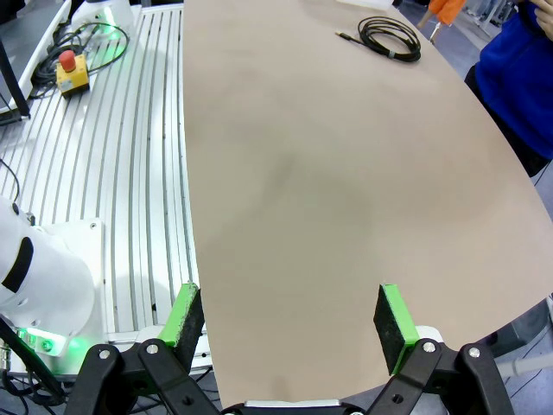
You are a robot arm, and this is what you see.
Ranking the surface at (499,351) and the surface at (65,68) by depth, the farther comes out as the surface at (499,351).
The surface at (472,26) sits 3531 mm from the camera.
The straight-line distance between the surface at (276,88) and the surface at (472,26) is 5128 mm.
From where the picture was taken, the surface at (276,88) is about 447 mm away.
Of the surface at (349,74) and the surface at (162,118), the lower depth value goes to the surface at (349,74).
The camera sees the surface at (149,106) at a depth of 594 mm.
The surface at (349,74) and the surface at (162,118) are 371 mm apart.
